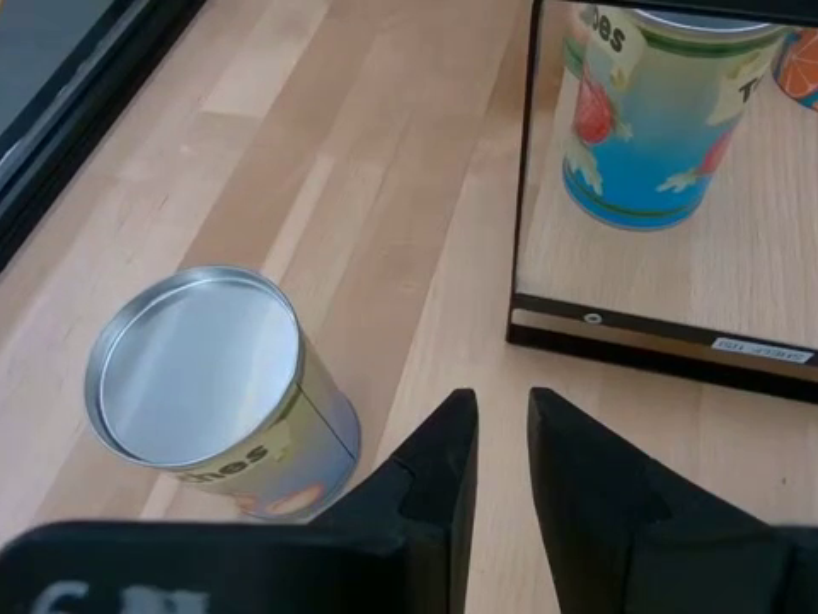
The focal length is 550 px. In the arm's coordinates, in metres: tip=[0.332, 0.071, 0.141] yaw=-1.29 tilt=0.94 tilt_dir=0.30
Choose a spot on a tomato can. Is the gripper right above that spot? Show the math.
Tomato can: pixel (646, 118)
Going straight down, the gripper lands at: (483, 551)
Offset right in the image ≈ 0.062 m
Offset up in the image ≈ 0.124 m
Image right, in the arm's axes = (cos(yaw), sin(yaw)) = (cos(-1.29), sin(-1.29)) = (0.277, -0.961)
Image up, in the arm's axes = (-sin(yaw), cos(yaw)) = (0.961, 0.277)
Move = offset right × image right + offset up × image up = 0.062 × (0.277, -0.961) + 0.124 × (0.961, 0.277) = (0.136, -0.025) m
New position = tip + move = (0.332, 0.071) + (0.136, -0.025) = (0.468, 0.046) m
Distance to move = √(0.136² + (-0.025)²) = 0.138 m
Lined up (within 0.02 m)? 0.138 ≥ 0.02, so no
